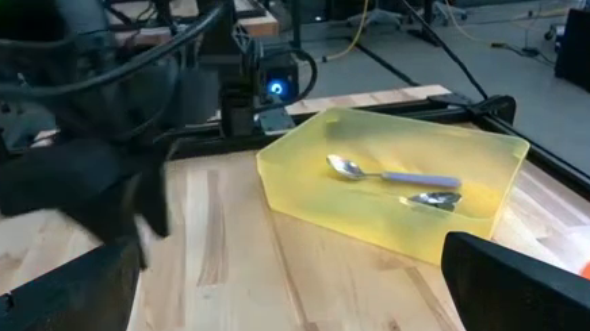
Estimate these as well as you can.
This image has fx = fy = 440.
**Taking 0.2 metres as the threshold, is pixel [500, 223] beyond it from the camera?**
yes

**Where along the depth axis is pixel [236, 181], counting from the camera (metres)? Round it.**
0.59 metres

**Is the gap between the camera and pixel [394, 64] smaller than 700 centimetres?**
yes

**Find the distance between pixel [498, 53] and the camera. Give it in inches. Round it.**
164 inches

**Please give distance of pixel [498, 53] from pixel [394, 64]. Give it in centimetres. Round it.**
98 centimetres

